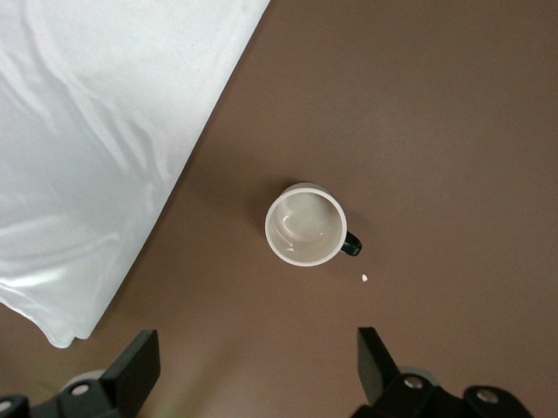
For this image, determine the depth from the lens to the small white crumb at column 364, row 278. It's 484 mm away.
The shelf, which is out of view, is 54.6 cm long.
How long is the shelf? The shelf is 54.6 cm long.
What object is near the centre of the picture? Mug
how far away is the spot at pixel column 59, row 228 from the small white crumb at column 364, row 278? ~458 mm
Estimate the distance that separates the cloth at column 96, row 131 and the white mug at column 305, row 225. approx 322 mm
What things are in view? Mug, white sheet, small white speck, black gripper fingers, brown surface
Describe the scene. A camera looks down on a plain brown surface with a white, dark-handled cup near the middle and a tiny white speck beside it. A shiny white sheet covers the upper left, and two black gripper fingers reach in from the bottom edge.
